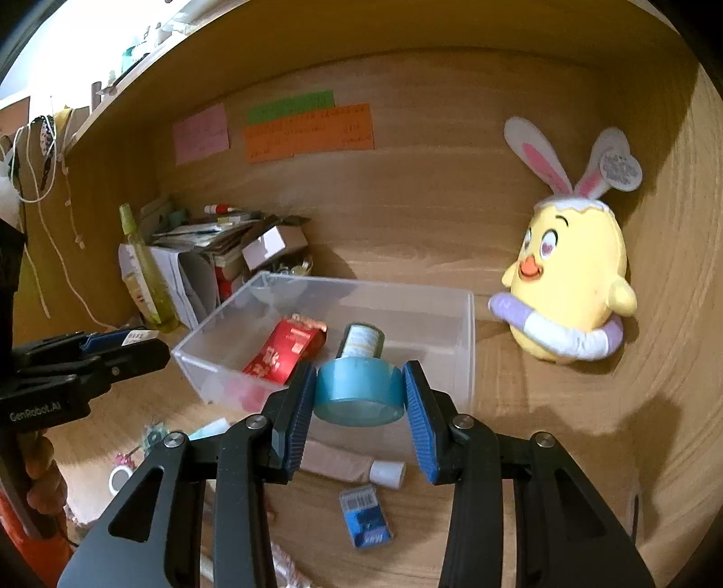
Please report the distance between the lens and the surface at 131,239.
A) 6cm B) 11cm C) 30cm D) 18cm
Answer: C
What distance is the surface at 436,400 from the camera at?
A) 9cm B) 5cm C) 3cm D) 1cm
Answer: A
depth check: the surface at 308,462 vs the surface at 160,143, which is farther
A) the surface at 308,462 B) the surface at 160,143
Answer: B
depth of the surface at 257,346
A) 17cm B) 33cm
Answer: B
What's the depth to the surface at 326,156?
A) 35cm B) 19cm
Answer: A
